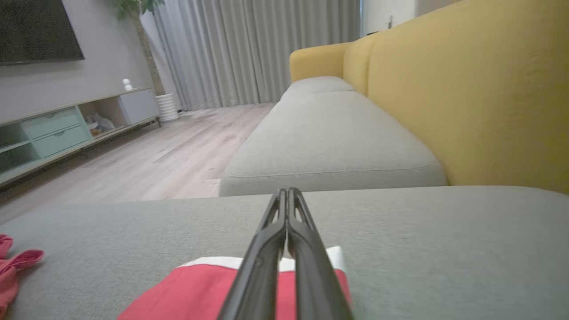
depth of the folded garment at column 200, row 293
Reply in plain English. Answer: Approximately 17.7 centimeters.
camera to the low cabinet at column 58, row 133 distance pls
Reply in plain English. Answer: The camera is 165.2 centimeters from the low cabinet at column 58, row 133.
Depth reading at the yellow backrest at column 467, row 88? Reply in plain English. Answer: The depth is 44.2 centimeters.
Find the distance between the surface at column 450, row 178 and the camera. Reply in plain English. Answer: I'd estimate 50.5 centimeters.
The surface at column 404, row 242: less than 61 centimeters from camera? Answer yes or no. Answer: Yes
What's the depth of the surface at column 150, row 14 in this frame? Reply in plain English. Answer: Roughly 301.9 centimeters from the viewpoint.
For this image, is the camera closer to the surface at column 332, row 165 or not, when compared with the surface at column 354, row 288? Answer yes or no. Answer: No
How far is the surface at column 312, row 32 from where the picture was taken? Reply in plain English. Answer: 296.8 centimeters, roughly.
